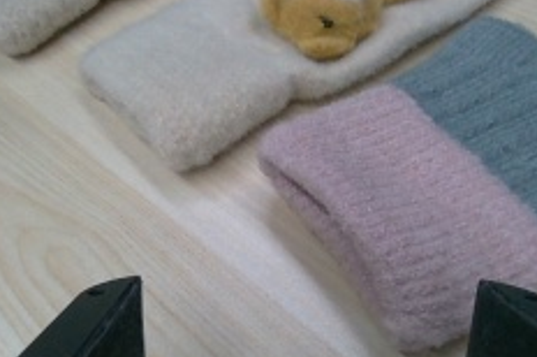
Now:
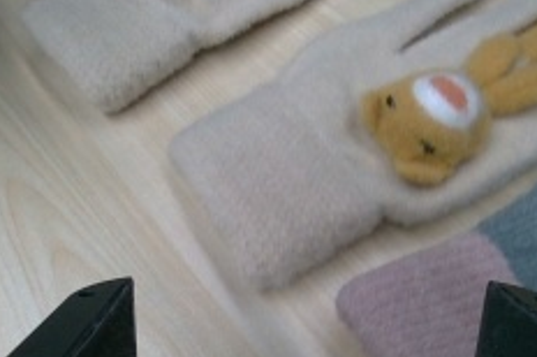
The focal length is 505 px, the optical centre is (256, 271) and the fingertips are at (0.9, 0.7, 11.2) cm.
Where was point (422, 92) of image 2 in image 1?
out of view
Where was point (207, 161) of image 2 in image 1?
[117, 63]
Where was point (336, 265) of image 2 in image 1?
[251, 143]
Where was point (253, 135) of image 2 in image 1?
[161, 39]
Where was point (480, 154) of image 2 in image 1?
[377, 30]
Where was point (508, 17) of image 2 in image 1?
out of view
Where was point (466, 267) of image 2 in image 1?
[377, 108]
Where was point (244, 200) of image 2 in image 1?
[157, 85]
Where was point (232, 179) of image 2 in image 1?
[143, 71]
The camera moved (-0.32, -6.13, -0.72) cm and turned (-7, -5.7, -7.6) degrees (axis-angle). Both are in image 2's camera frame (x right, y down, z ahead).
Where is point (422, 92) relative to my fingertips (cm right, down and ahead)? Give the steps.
In image 1: out of view, so can't triangulate
Estimated depth ≈ 16.6 cm
Right of the camera = (x - centre x) * depth / focal length = (422 - 256) * 16.6 / 505 = 5.5 cm
Down from the camera = (y - centre y) * depth / focal length = (92 - 271) * 16.6 / 505 = -5.9 cm
From the fingertips = (right, down, depth) - fingertips = (5.5, -5.9, 16.6) - (0.9, 0.7, 11.2) = (4.6, -6.6, 5.4) cm
Is that point where the fingertips would close? no
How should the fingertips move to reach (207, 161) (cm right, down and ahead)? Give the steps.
In image 1: (117, 63)
Lens distortion: small
Corrected for the turn = (117, 63) rotated by (7, 5.7, 7.6) degrees = (197, -22)
Disparity in y = -22 - 161 = -183 px
Pixels from centre = -22 - 271 = -293 px
Depth = (focal length * move down - pixels from centre * move ahead) / disparity = (505 * (-6.13) - (-293) * (-0.72)) / (-183) = (-3095.65 - 210.96) / (-183) = -3306.61 / (-183) = 18.1 cm
Right of the camera = (x - centre x) * depth / focal length = (207 - 256) * 18.1 / 505 = -1.8 cm
Down from the camera = (y - centre y) * depth / focal length = (161 - 271) * 18.1 / 505 = -3.9 cm
From the fingertips = (right, down, depth) - fingertips = (-1.8, -3.9, 18.1) - (0.9, 0.7, 11.2) = (-2.7, -4.6, 6.9) cm
Is that point where the fingertips would close? no
